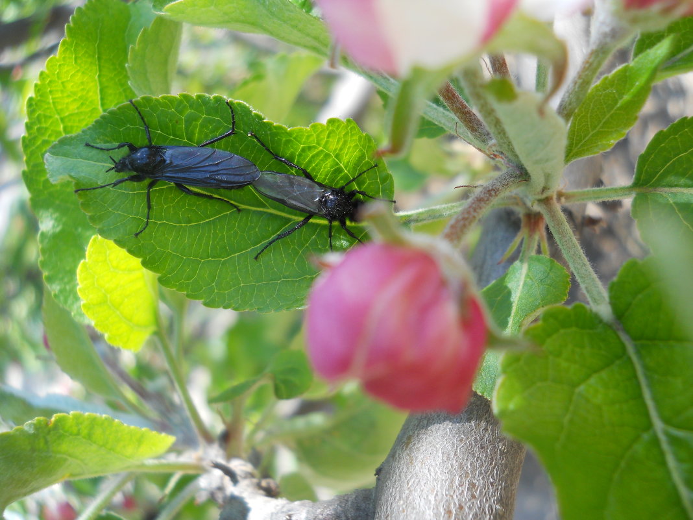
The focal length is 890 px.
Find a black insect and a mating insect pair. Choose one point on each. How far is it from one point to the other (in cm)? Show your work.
Black insect: at (182, 165), depth ≈ 8.2 cm
Mating insect pair: at (233, 177), depth ≈ 8.0 cm
Gap in the image plane ≈ 0.5 cm
Depth gap = 8.2 − 8.0 = 0.2 cm
Straight-line distance = √(gap in the image plane² + depth gap²) = √(0.5² + 0.2²) = 0.5 cm
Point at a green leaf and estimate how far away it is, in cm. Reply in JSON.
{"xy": [206, 224], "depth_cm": 7.7}
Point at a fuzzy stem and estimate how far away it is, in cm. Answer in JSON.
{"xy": [576, 258], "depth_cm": 7.3}
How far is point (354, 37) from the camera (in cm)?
5.1
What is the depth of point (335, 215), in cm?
8.3
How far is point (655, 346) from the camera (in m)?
0.065
